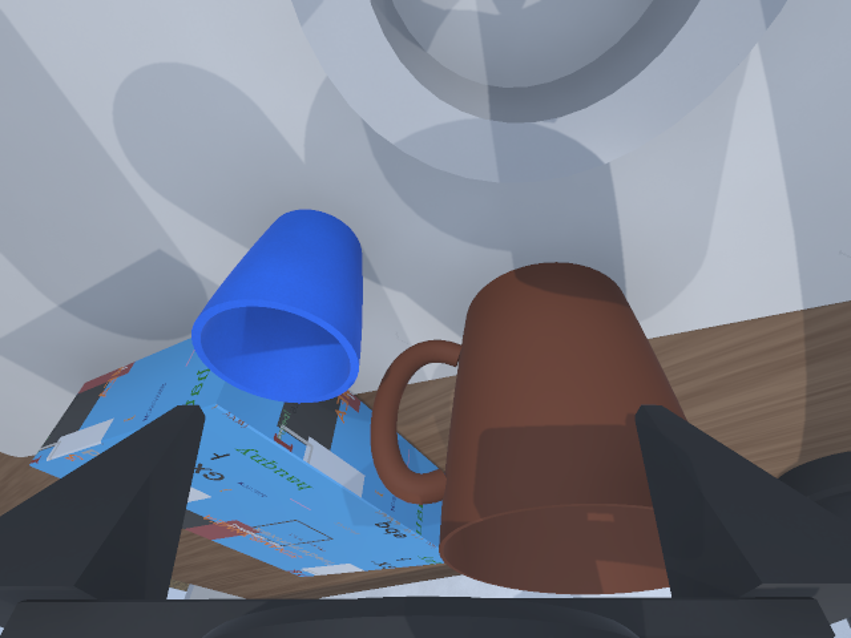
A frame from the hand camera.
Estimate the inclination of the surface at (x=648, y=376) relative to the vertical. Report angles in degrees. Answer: 5°
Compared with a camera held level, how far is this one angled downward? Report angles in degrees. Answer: 43°
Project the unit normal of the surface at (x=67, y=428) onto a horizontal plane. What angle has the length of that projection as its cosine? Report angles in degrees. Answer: 0°
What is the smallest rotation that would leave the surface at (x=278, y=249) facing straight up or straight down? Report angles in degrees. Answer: 82°
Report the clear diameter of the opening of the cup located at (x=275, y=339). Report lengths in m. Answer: 0.048 m
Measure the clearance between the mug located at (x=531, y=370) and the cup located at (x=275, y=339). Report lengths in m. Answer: 0.014 m
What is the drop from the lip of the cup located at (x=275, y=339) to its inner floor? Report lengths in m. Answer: 0.049 m
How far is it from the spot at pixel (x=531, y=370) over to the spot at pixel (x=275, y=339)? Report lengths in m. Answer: 0.099 m
